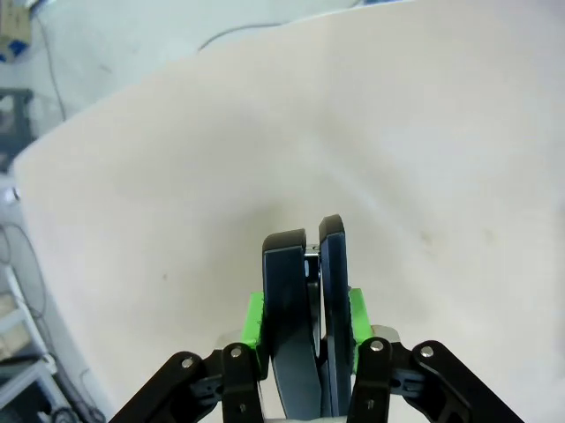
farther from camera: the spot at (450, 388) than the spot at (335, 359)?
No.
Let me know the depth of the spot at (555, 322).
0.229 m.
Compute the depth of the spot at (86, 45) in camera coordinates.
1.004 m.
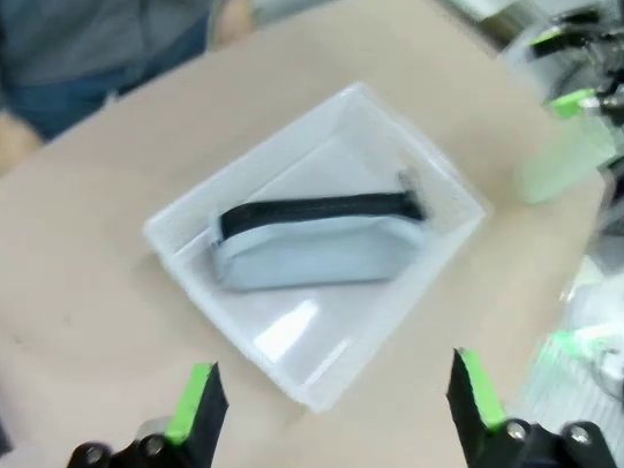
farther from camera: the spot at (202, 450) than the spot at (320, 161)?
No.
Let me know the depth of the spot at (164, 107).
0.485 m.
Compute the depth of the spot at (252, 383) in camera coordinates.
0.378 m.
